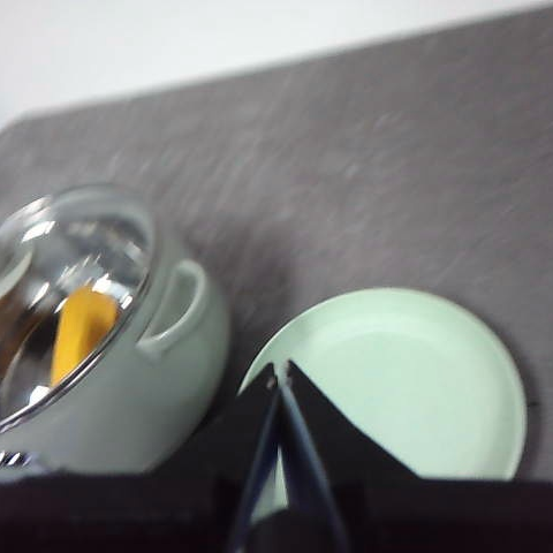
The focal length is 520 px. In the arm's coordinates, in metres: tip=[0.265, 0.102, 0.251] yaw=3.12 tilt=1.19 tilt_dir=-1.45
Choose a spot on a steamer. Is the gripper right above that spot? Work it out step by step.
Steamer: at (122, 392)
Spot straight below the gripper: below the image
Error right in the image: about -0.157 m
Error up in the image: about 0.113 m
Image right, in the arm's axes = (cos(yaw), sin(yaw)) = (cos(3.12), sin(3.12)) = (-1.000, 0.022)
Image up, in the arm's axes = (-sin(yaw), cos(yaw)) = (-0.022, -1.000)
Move = error right * image right + error up * image up = -0.157 * (-1.000, 0.022) + 0.113 * (-0.022, -1.000) = (0.155, -0.116) m
New position = tip + move = (0.265, 0.102) + (0.155, -0.116) = (0.420, -0.014) m
Length of the move = sqrt(0.155^2 + (-0.116)^2) = 0.194 m
Lined up (within 0.02 m)? 0.194 >= 0.02, so no
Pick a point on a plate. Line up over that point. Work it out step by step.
Plate: at (399, 392)
Spot straight below the gripper: below the image
Error right in the image: about 0.012 m
Error up in the image: about 0.132 m
Image right, in the arm's axes = (cos(yaw), sin(yaw)) = (cos(3.12), sin(3.12)) = (-1.000, 0.022)
Image up, in the arm's axes = (-sin(yaw), cos(yaw)) = (-0.022, -1.000)
Move = error right * image right + error up * image up = 0.012 * (-1.000, 0.022) + 0.132 * (-0.022, -1.000) = (-0.015, -0.132) m
New position = tip + move = (0.265, 0.102) + (-0.015, -0.132) = (0.250, -0.030) m
Length of the move = sqrt((-0.015)^2 + (-0.132)^2) = 0.133 m
Already lined up (within 0.02 m)? 0.133 >= 0.02, so no
